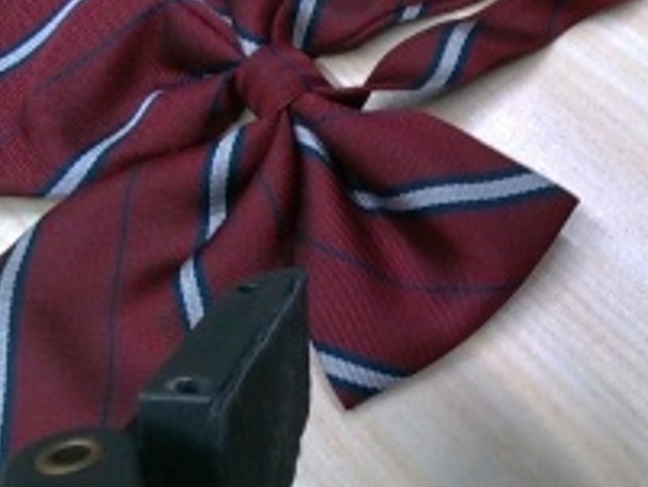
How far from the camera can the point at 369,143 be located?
13.6cm

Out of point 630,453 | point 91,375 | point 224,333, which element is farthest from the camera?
point 91,375

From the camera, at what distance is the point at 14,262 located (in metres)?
0.152

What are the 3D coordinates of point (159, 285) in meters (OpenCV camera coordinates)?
(-0.032, 0.009, 0.148)

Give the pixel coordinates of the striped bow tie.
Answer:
(240, 182)

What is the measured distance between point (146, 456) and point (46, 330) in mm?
89

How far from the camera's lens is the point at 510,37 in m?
0.149

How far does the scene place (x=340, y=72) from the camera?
16.4 cm

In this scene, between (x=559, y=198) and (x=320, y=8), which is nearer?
(x=559, y=198)

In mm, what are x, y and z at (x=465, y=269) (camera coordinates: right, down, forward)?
(27, 5, 130)

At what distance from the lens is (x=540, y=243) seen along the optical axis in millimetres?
128

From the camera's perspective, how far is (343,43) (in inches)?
6.38

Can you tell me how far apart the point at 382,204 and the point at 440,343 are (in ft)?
0.099

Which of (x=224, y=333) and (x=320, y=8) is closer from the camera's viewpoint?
(x=224, y=333)

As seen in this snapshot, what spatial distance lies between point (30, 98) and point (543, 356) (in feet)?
0.402

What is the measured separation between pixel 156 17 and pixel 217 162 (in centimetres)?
3.9

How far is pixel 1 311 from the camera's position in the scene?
15.1 cm

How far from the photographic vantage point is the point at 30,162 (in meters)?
0.162
